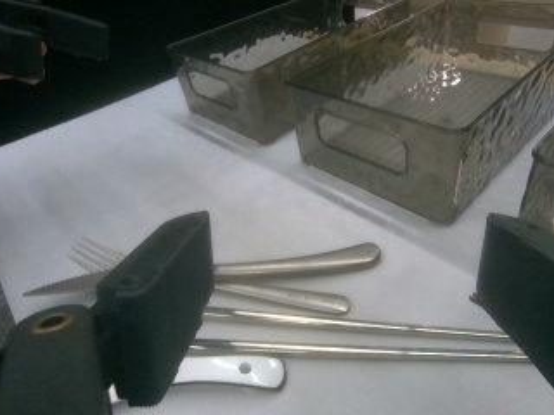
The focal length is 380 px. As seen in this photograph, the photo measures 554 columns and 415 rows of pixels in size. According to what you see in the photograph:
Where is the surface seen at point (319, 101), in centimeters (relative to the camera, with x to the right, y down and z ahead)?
(3.2, -7.9, 27.6)

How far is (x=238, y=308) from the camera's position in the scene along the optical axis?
0.235 m

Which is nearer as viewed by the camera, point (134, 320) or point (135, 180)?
point (134, 320)

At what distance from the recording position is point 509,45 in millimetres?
384

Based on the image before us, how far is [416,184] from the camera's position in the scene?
24.7cm

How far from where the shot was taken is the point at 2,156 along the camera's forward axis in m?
0.461

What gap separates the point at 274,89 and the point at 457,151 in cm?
19.5

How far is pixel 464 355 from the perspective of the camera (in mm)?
183

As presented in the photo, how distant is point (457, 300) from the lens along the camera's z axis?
20.8 cm

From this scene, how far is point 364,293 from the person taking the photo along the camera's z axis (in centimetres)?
22.5

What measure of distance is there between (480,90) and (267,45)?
27.8cm

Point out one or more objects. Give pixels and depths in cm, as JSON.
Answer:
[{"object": "chopsticks", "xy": [360, 327], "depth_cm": 20.7}]

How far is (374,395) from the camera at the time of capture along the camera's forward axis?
17.9 centimetres

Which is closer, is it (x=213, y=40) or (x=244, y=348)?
(x=244, y=348)

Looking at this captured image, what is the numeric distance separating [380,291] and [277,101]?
216mm

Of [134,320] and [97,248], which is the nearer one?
[134,320]

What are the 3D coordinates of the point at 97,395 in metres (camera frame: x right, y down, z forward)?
(-0.023, 0.024, 0.051)

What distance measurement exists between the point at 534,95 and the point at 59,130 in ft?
1.694
